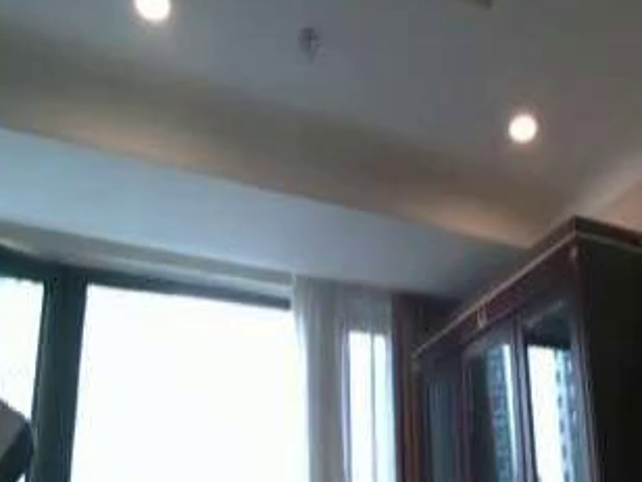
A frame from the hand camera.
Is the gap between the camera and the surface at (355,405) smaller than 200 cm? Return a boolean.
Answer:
False
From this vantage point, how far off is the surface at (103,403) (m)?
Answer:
3.895 m.
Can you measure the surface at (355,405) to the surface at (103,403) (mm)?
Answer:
1386 mm.
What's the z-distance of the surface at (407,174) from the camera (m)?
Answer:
3.402 m.
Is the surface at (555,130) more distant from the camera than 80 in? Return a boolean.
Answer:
True
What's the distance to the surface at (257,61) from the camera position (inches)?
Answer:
113.8 in.
